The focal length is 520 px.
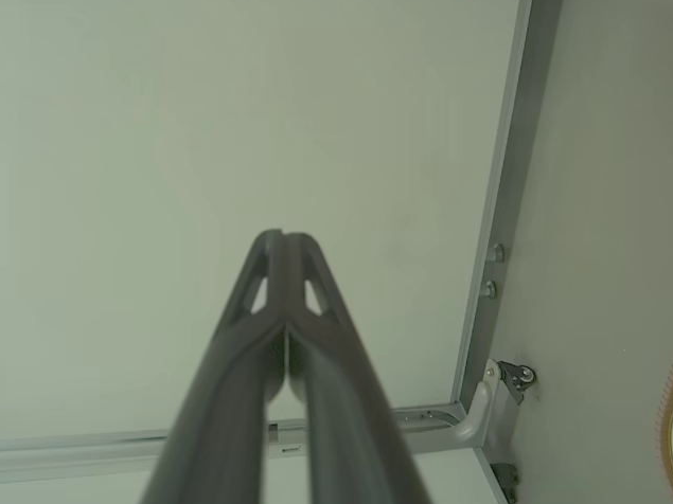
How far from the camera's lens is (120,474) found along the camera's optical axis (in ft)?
3.392

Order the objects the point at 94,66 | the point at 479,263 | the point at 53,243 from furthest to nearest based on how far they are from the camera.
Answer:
the point at 479,263
the point at 53,243
the point at 94,66

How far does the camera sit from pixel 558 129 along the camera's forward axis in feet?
2.824

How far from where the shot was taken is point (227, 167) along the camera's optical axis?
845 mm

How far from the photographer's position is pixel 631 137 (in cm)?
71.1

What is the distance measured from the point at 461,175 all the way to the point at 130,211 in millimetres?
579

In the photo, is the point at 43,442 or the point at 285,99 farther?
the point at 43,442

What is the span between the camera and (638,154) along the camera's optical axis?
27.73 inches

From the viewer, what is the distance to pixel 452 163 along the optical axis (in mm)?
914

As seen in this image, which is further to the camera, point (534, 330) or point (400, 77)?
point (534, 330)

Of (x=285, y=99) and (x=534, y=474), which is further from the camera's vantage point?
(x=534, y=474)

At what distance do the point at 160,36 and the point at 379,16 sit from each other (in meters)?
0.331

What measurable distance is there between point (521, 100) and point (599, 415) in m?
0.510

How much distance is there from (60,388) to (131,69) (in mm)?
686

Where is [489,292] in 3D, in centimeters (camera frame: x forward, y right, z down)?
(112.9, 31.1, 8.3)

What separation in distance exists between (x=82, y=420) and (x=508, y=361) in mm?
900

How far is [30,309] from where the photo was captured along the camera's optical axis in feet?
3.020

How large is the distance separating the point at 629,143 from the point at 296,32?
1.577 ft

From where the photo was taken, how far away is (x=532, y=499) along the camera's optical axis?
1074mm

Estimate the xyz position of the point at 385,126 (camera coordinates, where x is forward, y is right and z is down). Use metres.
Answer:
(0.858, 0.080, -0.207)

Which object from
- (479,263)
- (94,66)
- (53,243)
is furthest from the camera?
(479,263)

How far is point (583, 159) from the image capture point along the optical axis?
81.0cm

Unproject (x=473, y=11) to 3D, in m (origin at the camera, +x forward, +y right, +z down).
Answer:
(0.783, 0.207, -0.365)
